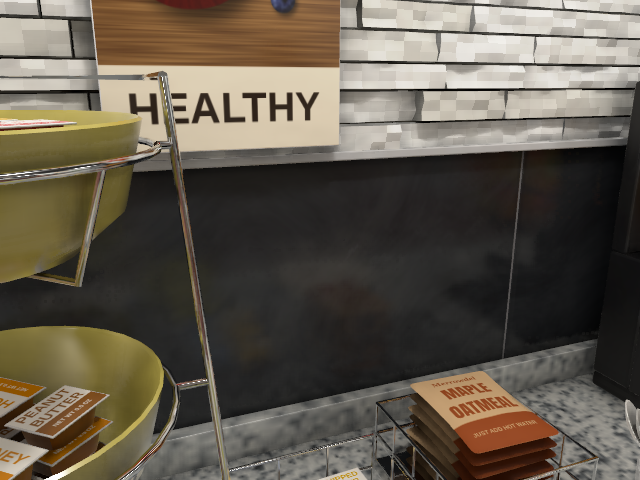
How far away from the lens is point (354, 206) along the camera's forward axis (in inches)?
25.04

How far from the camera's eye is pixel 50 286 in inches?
21.13

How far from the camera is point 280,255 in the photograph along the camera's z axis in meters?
0.618

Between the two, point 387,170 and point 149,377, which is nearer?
point 149,377

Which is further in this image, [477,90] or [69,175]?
[477,90]

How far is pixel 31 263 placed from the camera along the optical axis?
26.4 centimetres

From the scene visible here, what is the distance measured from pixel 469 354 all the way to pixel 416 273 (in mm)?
156

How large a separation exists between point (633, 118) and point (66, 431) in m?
0.704

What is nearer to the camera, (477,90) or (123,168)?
(123,168)

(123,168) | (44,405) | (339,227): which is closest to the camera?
(123,168)

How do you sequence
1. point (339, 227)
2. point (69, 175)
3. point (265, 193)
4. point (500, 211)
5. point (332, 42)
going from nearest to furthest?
point (69, 175) < point (332, 42) < point (265, 193) < point (339, 227) < point (500, 211)

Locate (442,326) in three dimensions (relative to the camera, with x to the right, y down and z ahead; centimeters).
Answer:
(15.9, 11.3, 72.8)

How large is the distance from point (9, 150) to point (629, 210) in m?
0.715

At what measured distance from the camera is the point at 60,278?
27.7 centimetres

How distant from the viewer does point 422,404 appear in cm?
59.1

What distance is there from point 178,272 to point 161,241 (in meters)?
0.038

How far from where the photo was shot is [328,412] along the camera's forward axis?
67.1cm

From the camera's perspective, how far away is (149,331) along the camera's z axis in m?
0.584

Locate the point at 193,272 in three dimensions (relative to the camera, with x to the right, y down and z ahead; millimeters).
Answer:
(-80, 21, 354)

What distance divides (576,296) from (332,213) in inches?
16.26

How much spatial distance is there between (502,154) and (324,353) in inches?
12.94

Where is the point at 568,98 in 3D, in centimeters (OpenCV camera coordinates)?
(31.0, -17.7, 69.9)

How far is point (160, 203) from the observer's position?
1.821 feet
